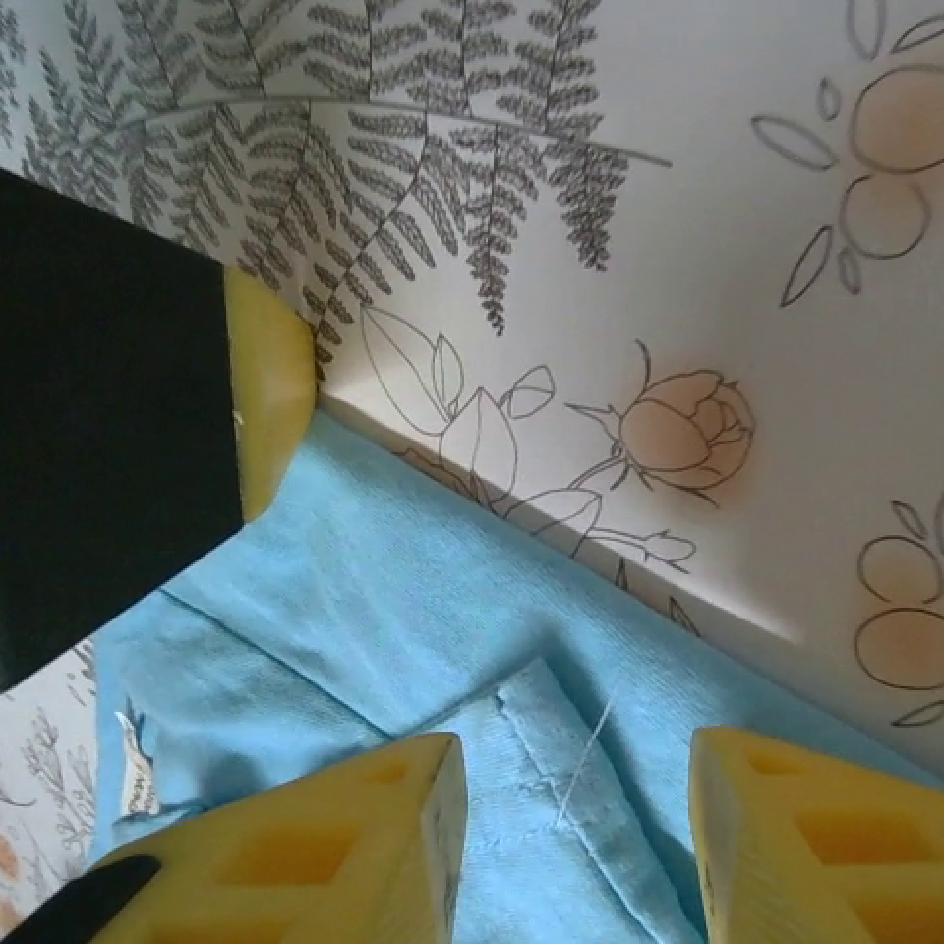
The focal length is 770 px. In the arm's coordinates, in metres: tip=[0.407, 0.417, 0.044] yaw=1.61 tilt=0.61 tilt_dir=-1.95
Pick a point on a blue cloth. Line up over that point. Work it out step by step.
Blue cloth: pixel (376, 600)
Where the gripper would land: (648, 698)
Gap right in the picture ≈ -0.051 m
Gap up in the picture ≈ 0.006 m
Picture right, in the arm's axes = (cos(yaw), sin(yaw)) = (cos(1.61), sin(1.61)) = (-0.039, 0.999)
Picture up, in the arm's axes = (-sin(yaw), cos(yaw)) = (-0.999, -0.039)
Move = gap right × picture right + gap up × picture up = -0.051 × (-0.039, 0.999) + 0.006 × (-0.999, -0.039) = (-0.004, -0.051) m
Goal = tip + move = (0.407, 0.417) + (-0.004, -0.051) = (0.403, 0.366) m
Distance to move = √((-0.004)² + (-0.051)²) = 0.051 m
Lined up before moving (within 0.02 m)? 0.051 ≥ 0.02, so no
